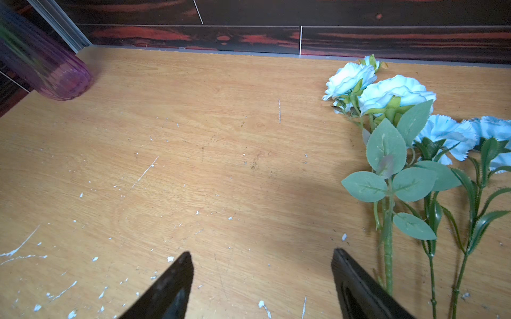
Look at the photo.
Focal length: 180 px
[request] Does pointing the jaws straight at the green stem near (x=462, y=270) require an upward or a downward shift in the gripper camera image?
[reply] Down.
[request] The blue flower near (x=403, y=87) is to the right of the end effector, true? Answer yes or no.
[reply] Yes.
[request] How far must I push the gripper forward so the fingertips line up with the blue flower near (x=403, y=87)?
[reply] 17.1 cm.
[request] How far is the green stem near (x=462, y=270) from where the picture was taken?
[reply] 17.6 cm.
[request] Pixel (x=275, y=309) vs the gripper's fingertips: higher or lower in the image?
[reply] Lower.
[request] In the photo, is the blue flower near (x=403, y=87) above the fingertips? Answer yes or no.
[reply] Yes.
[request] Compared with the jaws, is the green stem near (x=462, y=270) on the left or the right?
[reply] Right.
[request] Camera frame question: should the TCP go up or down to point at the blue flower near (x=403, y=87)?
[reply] Up.
